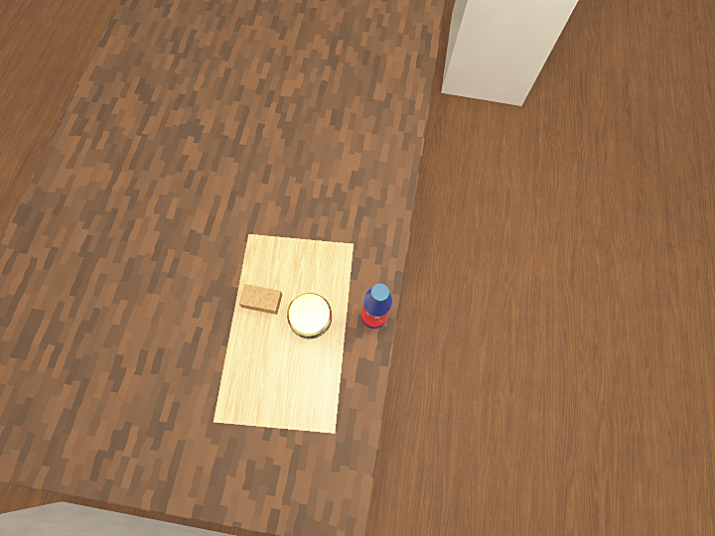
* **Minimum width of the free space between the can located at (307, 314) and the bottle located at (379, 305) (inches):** 2.3 inches
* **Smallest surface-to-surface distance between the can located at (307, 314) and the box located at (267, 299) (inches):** 0.9 inches
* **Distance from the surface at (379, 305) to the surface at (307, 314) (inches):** 6.4 inches
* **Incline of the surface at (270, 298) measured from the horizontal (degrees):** 0°
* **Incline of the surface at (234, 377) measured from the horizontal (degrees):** 0°
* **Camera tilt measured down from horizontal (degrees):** 69°
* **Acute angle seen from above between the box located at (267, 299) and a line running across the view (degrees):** 11°
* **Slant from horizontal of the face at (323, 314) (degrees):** 0°
